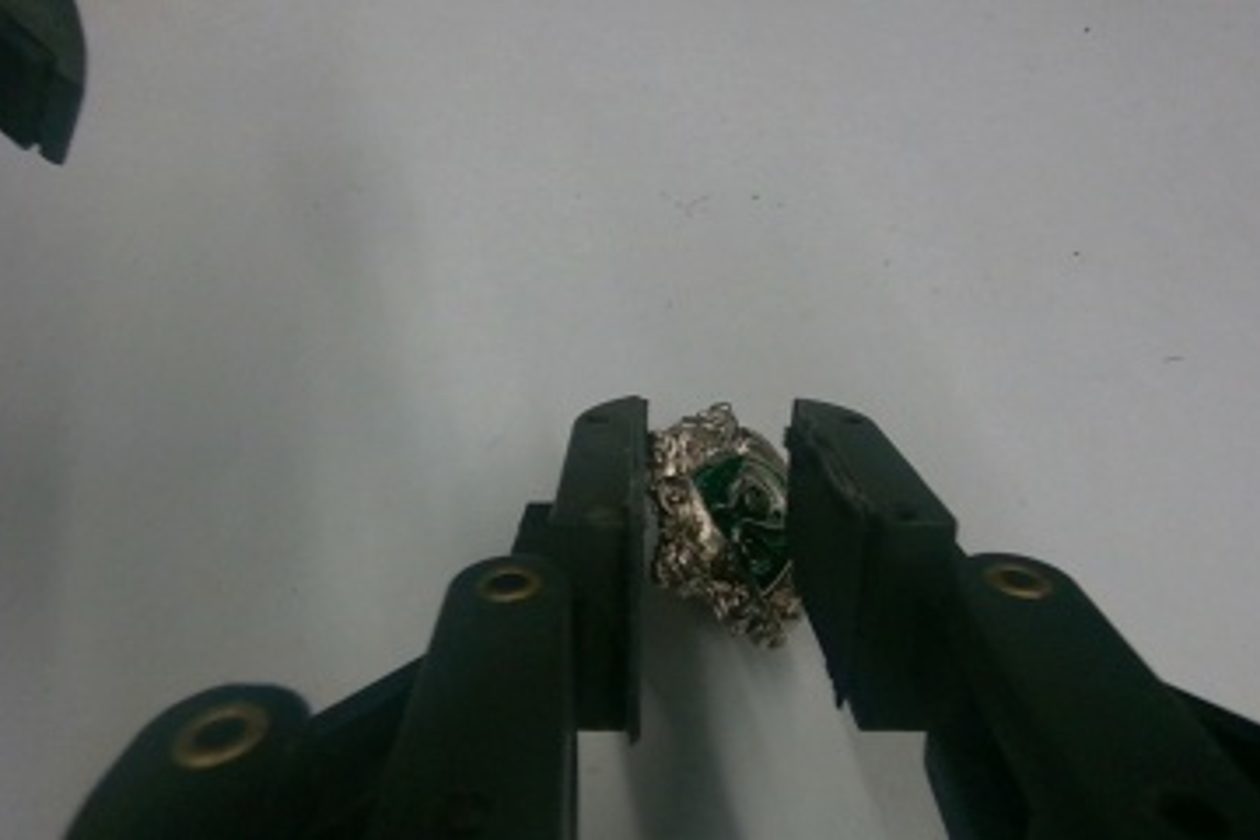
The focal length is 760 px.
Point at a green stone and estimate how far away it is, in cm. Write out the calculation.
Location: (757, 554)
Edges: (726, 456), (783, 569)
Apparent size = sqrt((783 - 726)^2 + (569 - 456)^2) = 127 px
Physical size ≈ 1.6 cm
Depth = focal length * physical size / apparent size = 760 * 1.6 / 127 = 9.6 cm
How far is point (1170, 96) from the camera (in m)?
0.199
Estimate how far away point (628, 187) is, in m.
0.158
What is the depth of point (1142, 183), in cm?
17.8
